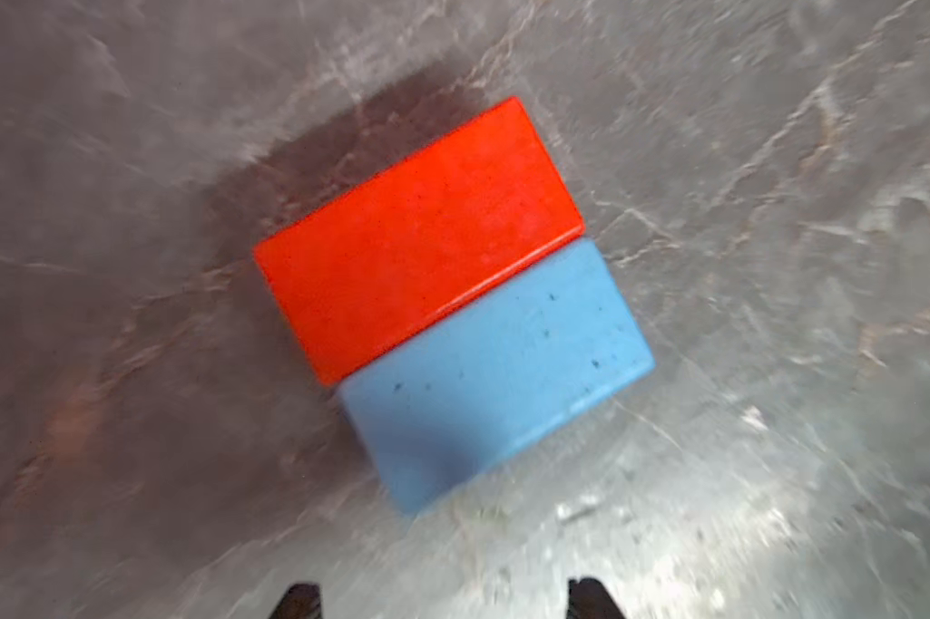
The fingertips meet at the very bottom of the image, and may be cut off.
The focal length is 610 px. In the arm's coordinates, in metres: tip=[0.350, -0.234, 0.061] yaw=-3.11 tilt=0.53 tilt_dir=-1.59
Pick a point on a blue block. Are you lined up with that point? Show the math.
Blue block: at (543, 348)
Spot straight below the gripper: (438, 505)
Offset right in the picture ≈ 0.020 m
Offset up in the picture ≈ 0.036 m
Picture right, in the arm's axes = (cos(yaw), sin(yaw)) = (cos(-3.11), sin(-3.11)) = (-1.000, -0.032)
Picture up, in the arm's axes = (-sin(yaw), cos(yaw)) = (0.032, -1.000)
Move = offset right * picture right + offset up * picture up = 0.020 * (-1.000, -0.032) + 0.036 * (0.032, -1.000) = (-0.019, -0.037) m
Goal = tip + move = (0.350, -0.234) + (-0.019, -0.037) = (0.331, -0.271) m
Distance to move = sqrt((-0.019)^2 + (-0.037)^2) = 0.042 m
Lined up (within 0.02 m)? 0.042 >= 0.02, so no
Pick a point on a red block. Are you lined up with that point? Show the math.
Red block: at (459, 216)
Spot straight below the gripper: (438, 505)
Offset right in the picture ≈ 0.004 m
Offset up in the picture ≈ 0.061 m
Picture right, in the arm's axes = (cos(yaw), sin(yaw)) = (cos(-3.11), sin(-3.11)) = (-1.000, -0.032)
Picture up, in the arm's axes = (-sin(yaw), cos(yaw)) = (0.032, -1.000)
Move = offset right * picture right + offset up * picture up = 0.004 * (-1.000, -0.032) + 0.061 * (0.032, -1.000) = (-0.002, -0.061) m
Goal = tip + move = (0.350, -0.234) + (-0.002, -0.061) = (0.348, -0.295) m
Distance to move = sqrt((-0.002)^2 + (-0.061)^2) = 0.061 m
Lined up (within 0.02 m)? 0.061 >= 0.02, so no
